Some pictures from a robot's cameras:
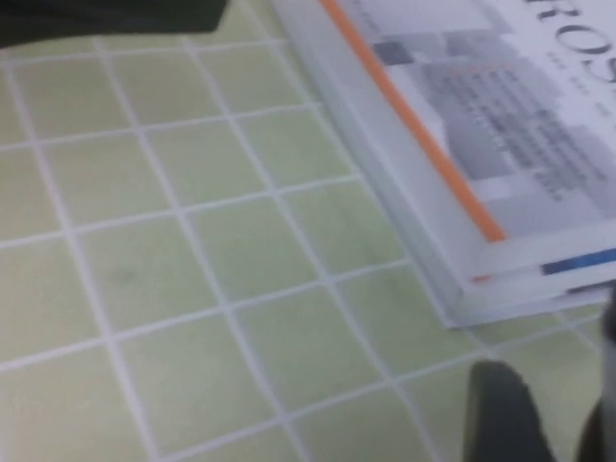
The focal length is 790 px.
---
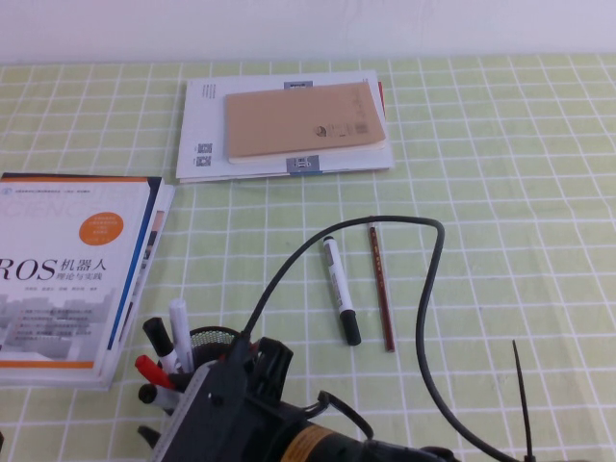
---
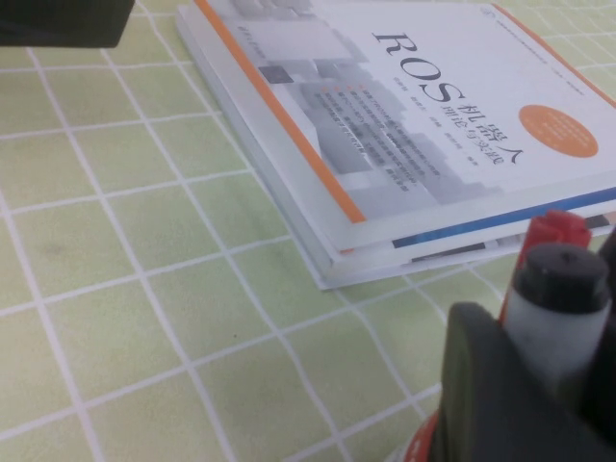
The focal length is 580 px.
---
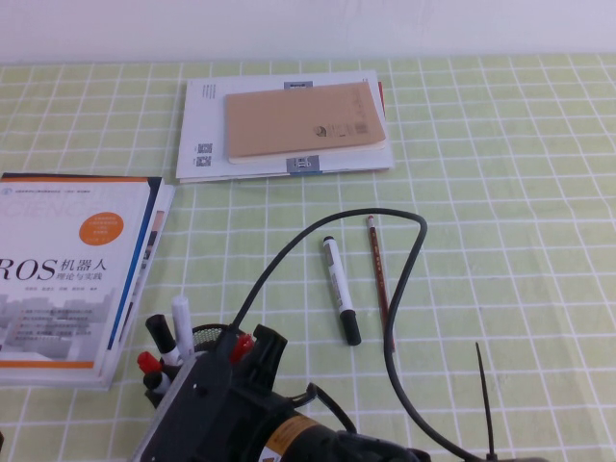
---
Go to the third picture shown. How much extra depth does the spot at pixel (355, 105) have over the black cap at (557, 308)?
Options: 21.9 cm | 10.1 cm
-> 21.9 cm
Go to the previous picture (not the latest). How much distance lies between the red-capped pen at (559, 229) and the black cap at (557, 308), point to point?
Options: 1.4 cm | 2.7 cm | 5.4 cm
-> 2.7 cm
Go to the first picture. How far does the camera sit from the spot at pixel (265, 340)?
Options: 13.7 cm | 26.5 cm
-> 26.5 cm
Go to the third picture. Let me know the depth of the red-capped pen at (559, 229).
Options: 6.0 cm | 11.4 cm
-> 11.4 cm
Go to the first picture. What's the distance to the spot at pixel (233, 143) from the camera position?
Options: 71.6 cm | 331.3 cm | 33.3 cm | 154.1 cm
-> 33.3 cm
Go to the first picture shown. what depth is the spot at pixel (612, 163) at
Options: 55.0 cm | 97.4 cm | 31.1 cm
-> 31.1 cm
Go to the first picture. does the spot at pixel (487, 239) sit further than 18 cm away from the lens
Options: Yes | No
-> Yes
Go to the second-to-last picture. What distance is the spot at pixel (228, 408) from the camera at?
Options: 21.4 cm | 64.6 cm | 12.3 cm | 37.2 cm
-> 21.4 cm
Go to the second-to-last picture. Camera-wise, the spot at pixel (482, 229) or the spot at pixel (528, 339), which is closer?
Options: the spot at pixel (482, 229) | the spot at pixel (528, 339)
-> the spot at pixel (528, 339)
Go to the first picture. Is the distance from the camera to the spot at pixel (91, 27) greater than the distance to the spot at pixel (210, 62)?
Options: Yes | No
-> No
